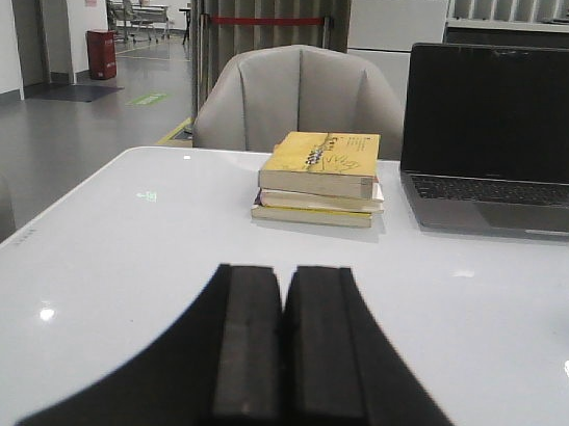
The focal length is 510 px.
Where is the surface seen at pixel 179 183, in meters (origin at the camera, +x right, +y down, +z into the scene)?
(-0.158, -0.045, 0.764)

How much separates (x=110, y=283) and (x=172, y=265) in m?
0.064

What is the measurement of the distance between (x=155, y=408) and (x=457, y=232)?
0.619m

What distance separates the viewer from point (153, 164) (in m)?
0.842

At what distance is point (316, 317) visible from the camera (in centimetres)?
9.4

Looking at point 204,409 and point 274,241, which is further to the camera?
point 274,241

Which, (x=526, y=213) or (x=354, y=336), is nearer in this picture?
(x=354, y=336)

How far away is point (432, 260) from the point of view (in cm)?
57.0

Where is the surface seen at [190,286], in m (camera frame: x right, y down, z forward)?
(-0.091, 0.071, 0.499)

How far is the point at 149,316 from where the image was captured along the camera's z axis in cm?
45.1

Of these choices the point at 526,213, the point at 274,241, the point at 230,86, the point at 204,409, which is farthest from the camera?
the point at 230,86

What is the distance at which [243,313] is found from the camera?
0.308 feet

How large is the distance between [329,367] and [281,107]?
1.131m

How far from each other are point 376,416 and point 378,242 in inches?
21.41

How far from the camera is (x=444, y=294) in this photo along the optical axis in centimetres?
50.4

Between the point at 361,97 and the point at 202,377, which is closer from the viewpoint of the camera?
the point at 202,377

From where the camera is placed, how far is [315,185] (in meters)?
0.636

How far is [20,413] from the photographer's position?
1.134 ft

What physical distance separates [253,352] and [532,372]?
390 mm

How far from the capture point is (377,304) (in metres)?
0.482

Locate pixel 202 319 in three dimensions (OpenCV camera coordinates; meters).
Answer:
(-0.015, 0.019, 0.092)

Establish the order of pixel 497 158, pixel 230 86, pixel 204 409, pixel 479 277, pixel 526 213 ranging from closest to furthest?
pixel 204 409 < pixel 479 277 < pixel 526 213 < pixel 497 158 < pixel 230 86

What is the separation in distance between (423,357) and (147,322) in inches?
9.09
